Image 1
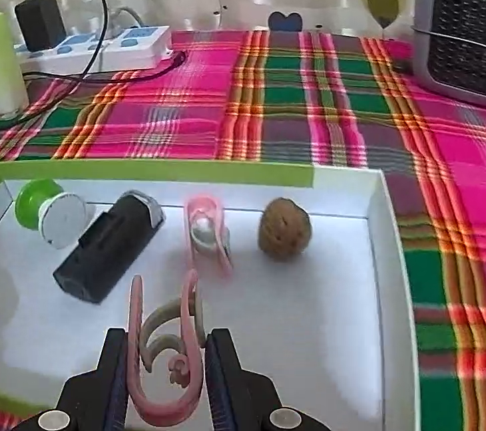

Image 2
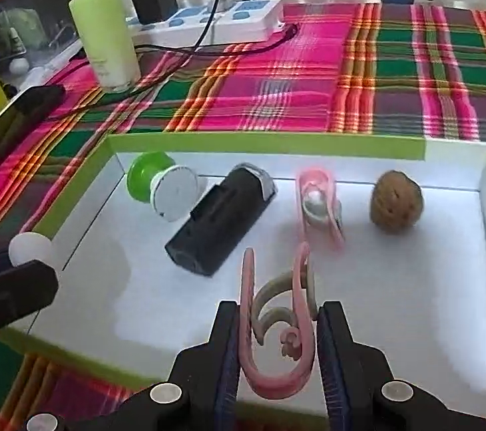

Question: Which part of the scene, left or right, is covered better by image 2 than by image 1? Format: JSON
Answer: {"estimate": "left"}

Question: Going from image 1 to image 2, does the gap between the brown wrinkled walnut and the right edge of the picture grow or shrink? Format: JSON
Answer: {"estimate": "shrink"}

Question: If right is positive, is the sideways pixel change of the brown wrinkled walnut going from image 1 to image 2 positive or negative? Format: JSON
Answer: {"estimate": "positive"}

